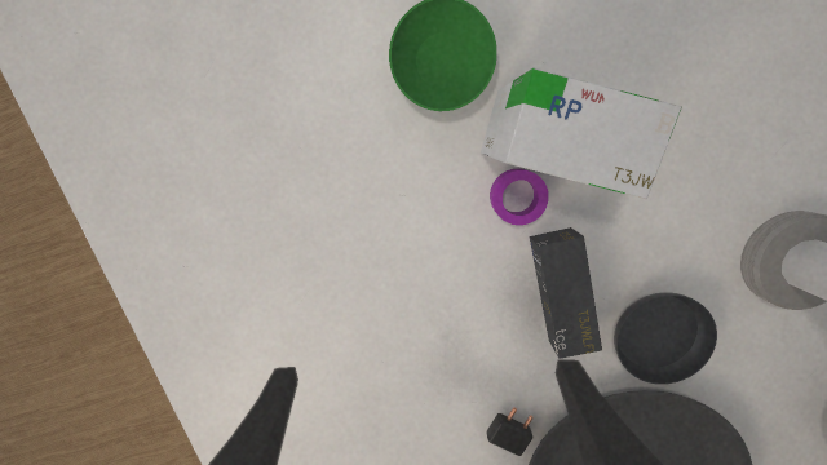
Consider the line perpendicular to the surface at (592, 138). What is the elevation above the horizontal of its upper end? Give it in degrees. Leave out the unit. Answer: 90
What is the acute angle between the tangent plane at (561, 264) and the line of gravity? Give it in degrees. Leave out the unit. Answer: 90
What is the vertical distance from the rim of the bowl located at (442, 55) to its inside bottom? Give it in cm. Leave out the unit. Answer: 3
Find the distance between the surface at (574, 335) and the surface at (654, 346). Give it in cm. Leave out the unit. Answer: 10
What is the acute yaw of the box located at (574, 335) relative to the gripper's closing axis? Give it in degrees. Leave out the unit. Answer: 78
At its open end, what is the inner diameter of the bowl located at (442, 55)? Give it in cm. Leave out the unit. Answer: 8
